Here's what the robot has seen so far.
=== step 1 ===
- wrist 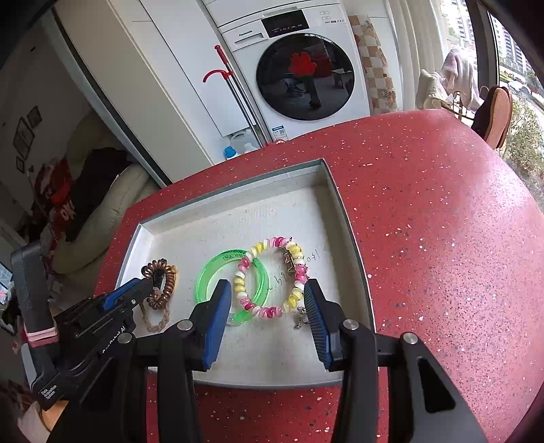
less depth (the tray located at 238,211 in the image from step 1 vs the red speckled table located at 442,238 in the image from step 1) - The red speckled table.
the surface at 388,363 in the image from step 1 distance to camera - 6 centimeters.
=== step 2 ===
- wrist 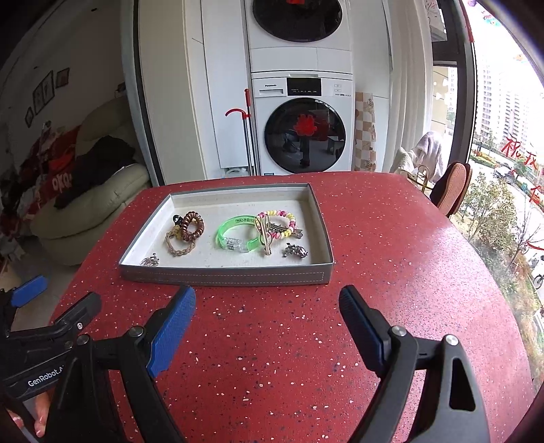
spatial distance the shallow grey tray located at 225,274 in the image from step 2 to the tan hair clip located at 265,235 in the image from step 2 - 8 centimeters.
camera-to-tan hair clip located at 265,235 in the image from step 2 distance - 29 centimeters.
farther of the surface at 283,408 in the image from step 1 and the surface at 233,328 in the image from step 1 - The surface at 233,328 in the image from step 1.
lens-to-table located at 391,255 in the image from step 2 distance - 27 centimeters.
